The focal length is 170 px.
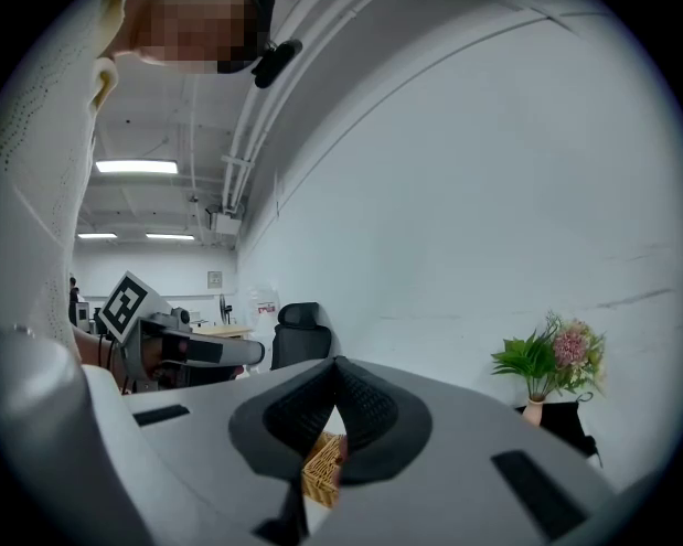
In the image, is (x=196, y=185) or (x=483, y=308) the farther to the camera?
(x=196, y=185)

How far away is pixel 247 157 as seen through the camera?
1.42 meters

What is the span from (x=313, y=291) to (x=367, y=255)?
48.8 centimetres

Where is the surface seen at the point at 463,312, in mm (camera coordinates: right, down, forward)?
(371, 119, 433)

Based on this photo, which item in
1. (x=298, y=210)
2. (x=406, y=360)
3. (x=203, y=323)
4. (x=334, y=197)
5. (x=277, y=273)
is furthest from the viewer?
(x=203, y=323)

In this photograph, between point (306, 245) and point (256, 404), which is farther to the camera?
point (306, 245)

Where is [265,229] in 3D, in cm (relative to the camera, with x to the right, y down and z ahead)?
(-97.8, -55.7, 199.6)

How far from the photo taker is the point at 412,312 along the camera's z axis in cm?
56.8

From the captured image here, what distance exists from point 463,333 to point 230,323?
400.4cm

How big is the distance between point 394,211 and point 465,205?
266 millimetres

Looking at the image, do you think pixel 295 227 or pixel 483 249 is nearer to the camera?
pixel 483 249

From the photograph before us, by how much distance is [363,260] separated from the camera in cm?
75.3

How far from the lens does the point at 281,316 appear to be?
1.07 metres

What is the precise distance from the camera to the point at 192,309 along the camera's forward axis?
350.8 cm

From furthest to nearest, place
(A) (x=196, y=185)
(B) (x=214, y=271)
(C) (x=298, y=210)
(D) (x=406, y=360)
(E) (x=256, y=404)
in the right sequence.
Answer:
1. (B) (x=214, y=271)
2. (A) (x=196, y=185)
3. (C) (x=298, y=210)
4. (D) (x=406, y=360)
5. (E) (x=256, y=404)

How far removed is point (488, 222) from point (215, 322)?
5.37 m

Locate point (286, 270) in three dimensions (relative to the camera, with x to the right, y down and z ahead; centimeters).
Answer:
(-48.5, -2.0, 142.1)

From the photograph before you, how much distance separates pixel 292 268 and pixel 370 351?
89.4 cm

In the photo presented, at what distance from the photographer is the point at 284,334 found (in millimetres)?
1056

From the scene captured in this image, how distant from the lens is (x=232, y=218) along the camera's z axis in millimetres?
2685

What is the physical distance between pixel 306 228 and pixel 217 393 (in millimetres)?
1182

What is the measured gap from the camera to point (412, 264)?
574 mm

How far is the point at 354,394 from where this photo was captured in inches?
3.29
